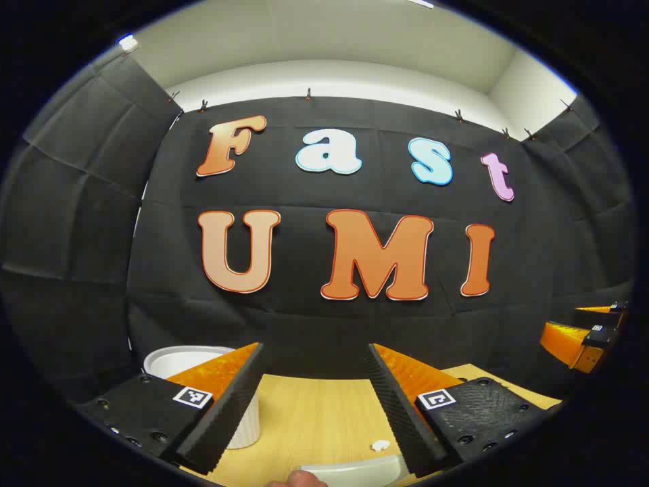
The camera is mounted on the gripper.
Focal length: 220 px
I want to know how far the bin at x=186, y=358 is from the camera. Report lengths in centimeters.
Close to 36.9 centimeters.
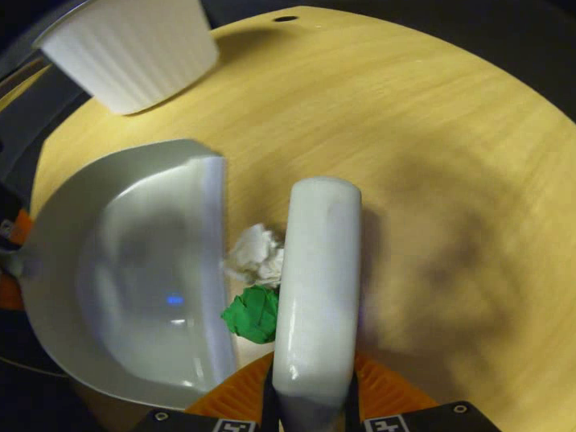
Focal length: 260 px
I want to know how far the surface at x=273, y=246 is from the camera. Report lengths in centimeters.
Close to 15.6 centimeters.
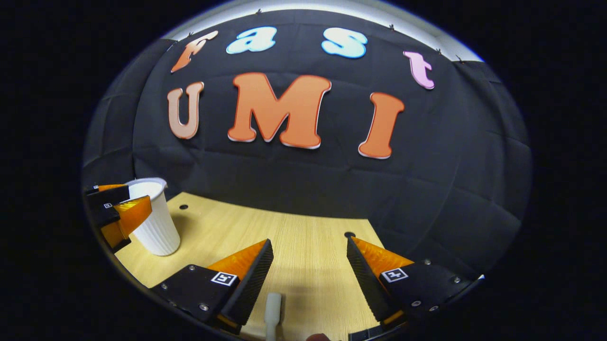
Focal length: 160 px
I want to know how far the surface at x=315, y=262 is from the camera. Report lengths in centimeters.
Close to 43.6 centimeters.
